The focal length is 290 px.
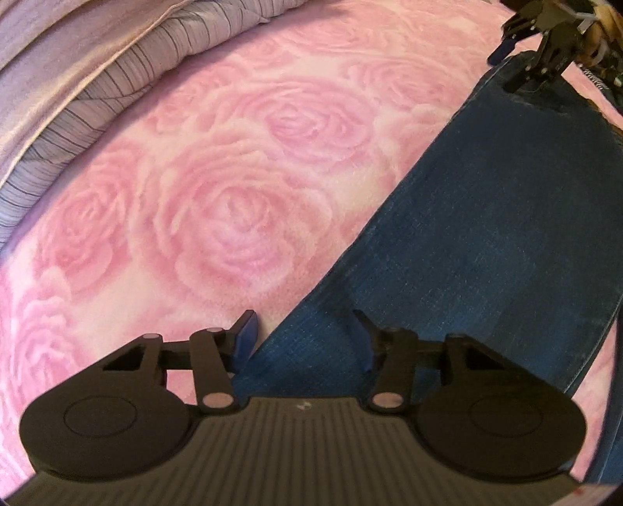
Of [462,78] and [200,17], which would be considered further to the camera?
[462,78]

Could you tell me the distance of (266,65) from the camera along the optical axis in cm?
25.6

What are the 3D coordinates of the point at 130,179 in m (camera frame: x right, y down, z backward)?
(-0.138, -0.056, -0.199)

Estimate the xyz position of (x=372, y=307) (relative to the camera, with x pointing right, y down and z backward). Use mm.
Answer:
(36, 31, -152)

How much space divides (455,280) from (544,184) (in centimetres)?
14.2

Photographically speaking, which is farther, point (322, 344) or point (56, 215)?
point (56, 215)

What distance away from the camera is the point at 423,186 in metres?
0.183

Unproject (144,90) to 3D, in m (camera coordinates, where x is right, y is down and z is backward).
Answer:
(-0.165, -0.164, -0.236)

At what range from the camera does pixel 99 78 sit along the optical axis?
0.184m

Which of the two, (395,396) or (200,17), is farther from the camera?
(200,17)

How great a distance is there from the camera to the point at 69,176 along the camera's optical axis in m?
0.202

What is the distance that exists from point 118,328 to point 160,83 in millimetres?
249

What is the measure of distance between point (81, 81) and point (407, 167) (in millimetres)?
290

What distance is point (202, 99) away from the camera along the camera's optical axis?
0.235 metres

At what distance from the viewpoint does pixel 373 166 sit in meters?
0.200

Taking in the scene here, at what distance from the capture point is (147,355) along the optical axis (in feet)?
0.256

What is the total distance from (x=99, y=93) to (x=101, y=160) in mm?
68

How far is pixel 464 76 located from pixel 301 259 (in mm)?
293

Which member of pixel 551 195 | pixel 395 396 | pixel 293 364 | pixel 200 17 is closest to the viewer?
pixel 395 396

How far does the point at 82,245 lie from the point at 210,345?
0.542 feet

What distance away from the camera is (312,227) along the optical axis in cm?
18.0

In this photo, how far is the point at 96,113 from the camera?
0.204 meters

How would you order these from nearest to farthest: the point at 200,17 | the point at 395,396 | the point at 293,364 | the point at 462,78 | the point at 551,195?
the point at 395,396, the point at 293,364, the point at 551,195, the point at 200,17, the point at 462,78
